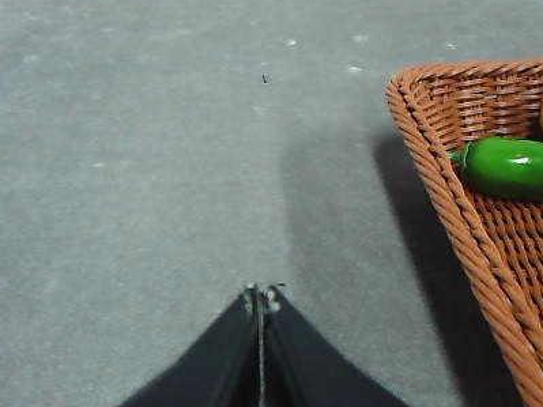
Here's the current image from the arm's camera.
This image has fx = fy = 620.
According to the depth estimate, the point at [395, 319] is 29.0 cm from the camera.
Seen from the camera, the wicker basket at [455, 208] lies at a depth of 25.0 cm.
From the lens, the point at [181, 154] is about 41.2 cm away.
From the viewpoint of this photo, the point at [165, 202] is 36.9 cm away.
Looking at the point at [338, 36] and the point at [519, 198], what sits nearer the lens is the point at [519, 198].
